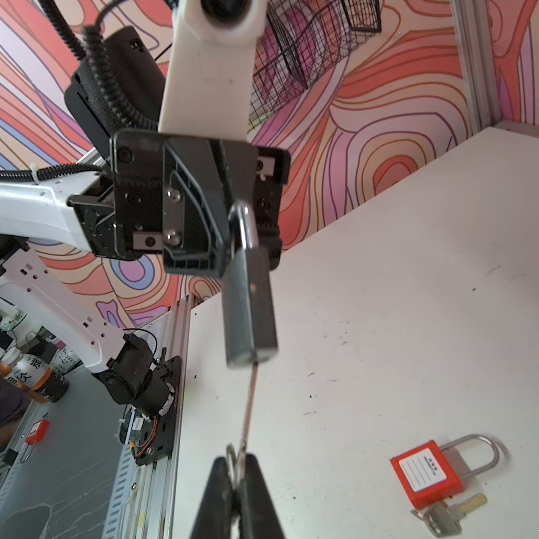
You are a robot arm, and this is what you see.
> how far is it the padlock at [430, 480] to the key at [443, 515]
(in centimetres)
2.6
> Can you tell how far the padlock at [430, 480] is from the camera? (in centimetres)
28.6
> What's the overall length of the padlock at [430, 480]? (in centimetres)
9.2
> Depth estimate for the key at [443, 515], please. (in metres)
0.280
